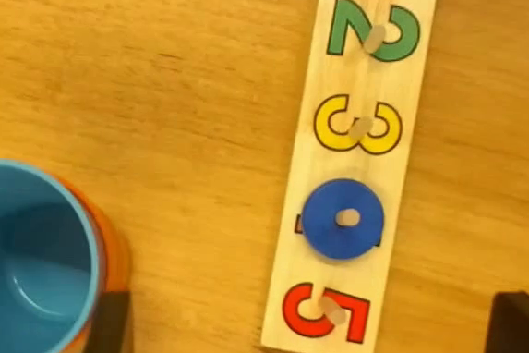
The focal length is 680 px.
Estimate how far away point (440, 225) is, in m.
0.329
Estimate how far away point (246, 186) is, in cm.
33.8
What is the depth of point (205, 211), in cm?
34.0
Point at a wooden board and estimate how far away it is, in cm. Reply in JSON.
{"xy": [362, 83], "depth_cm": 32.3}
